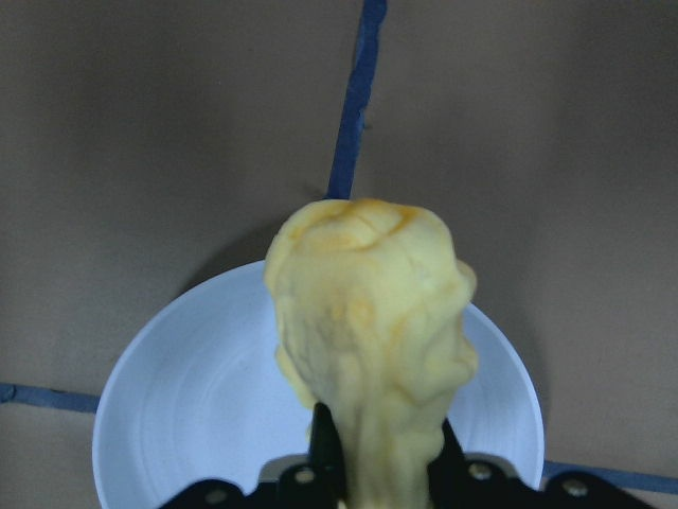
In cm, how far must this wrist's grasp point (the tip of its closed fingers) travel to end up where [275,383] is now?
8.5

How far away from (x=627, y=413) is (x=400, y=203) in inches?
6.27

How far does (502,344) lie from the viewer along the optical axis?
0.21 metres

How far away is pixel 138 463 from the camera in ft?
0.75

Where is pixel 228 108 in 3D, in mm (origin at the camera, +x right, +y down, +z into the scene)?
(-47, -61, 207)

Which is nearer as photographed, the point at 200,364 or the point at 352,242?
the point at 352,242

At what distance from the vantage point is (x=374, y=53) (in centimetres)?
20.4

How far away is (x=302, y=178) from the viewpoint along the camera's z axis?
215 mm

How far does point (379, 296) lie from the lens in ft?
0.42

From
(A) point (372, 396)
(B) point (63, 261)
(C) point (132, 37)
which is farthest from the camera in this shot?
(B) point (63, 261)

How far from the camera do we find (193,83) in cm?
20.5

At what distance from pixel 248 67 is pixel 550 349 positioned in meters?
0.19

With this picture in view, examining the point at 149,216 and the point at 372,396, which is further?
the point at 149,216

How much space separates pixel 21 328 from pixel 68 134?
0.306 feet

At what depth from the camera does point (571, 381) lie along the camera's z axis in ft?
0.80

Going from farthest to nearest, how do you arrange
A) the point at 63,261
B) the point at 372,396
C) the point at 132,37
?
the point at 63,261, the point at 132,37, the point at 372,396

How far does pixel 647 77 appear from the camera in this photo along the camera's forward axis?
0.21 m

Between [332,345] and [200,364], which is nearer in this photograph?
[332,345]

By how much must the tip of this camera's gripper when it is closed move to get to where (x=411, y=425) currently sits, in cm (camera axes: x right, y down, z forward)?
(0.6, -1.5, -3.6)

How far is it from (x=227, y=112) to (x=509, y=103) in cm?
12.0

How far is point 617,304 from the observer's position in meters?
0.23

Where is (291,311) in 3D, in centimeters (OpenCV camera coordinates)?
(-1.4, 1.7, 14.4)

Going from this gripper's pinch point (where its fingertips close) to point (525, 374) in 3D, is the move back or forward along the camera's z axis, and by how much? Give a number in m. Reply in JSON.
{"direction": "forward", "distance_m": 0.052}

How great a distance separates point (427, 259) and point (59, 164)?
0.552 feet

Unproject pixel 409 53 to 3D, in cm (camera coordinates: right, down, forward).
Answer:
(2.8, -8.3, 20.4)

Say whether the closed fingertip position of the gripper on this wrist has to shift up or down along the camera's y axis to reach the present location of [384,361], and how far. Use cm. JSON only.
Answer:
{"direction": "up", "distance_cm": 3.0}

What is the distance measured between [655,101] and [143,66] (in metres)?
0.22
